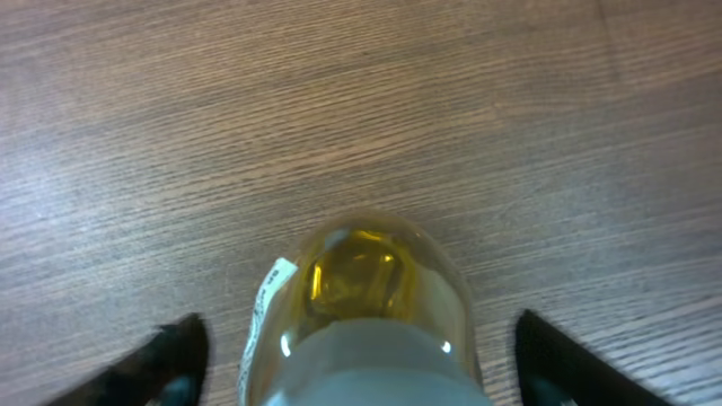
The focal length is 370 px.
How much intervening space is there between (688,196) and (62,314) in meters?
0.34

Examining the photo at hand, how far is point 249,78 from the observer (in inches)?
7.83

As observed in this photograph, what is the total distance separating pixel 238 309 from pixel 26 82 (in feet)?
0.55

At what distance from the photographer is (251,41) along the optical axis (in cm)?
20.1

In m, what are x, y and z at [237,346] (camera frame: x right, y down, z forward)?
(-0.064, 0.073, 0.186)

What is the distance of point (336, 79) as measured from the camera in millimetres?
201

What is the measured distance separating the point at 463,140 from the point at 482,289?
81 mm

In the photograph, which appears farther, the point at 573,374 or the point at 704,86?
the point at 704,86

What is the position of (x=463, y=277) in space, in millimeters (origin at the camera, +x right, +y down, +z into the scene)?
(53, 39, 193)

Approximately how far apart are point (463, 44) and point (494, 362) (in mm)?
174

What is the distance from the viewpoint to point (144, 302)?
186mm

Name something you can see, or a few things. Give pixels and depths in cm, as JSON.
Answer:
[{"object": "tabletop", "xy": [337, 102], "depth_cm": 19.9}]

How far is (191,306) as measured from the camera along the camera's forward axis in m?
0.19

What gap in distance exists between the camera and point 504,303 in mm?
193

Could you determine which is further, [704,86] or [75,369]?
[704,86]

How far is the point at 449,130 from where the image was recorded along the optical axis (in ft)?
0.66

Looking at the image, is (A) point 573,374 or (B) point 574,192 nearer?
(A) point 573,374

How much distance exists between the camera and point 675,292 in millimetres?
197
